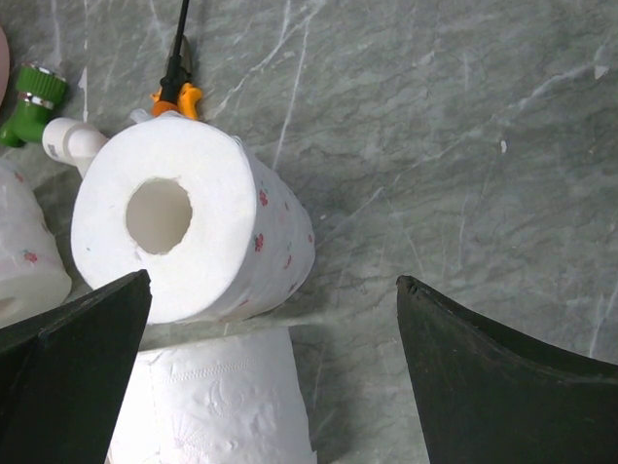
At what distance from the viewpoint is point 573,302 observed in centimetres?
26.4

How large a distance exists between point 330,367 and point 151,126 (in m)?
0.193

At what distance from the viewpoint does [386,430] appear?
0.278 m

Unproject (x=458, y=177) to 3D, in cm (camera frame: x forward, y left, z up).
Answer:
(29.1, -10.1, 3.7)

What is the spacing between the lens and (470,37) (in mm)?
304

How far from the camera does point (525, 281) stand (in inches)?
10.70

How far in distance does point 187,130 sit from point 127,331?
4.79 inches

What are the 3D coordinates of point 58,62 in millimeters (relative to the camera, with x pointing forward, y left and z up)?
(399, 247, 166)

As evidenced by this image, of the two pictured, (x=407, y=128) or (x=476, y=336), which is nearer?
(x=476, y=336)

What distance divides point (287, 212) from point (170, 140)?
0.254 feet

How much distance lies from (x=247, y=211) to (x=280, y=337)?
8.7 cm

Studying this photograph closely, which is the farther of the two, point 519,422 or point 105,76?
point 105,76

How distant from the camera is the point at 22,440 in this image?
77 millimetres

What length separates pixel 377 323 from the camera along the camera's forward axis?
0.949ft

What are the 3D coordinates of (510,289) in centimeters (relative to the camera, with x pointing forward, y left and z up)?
(27.3, -12.7, -3.6)

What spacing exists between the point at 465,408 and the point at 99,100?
398mm

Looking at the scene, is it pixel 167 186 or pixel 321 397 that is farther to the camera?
pixel 321 397

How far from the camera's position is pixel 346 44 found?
326mm

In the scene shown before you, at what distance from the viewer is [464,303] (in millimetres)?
278

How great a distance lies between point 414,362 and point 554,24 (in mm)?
275

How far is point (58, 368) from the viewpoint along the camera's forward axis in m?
0.089

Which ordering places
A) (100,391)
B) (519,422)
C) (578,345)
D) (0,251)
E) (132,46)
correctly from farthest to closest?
(132,46) → (0,251) → (578,345) → (100,391) → (519,422)

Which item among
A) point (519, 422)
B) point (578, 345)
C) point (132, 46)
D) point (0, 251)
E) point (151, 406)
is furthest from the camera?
point (132, 46)
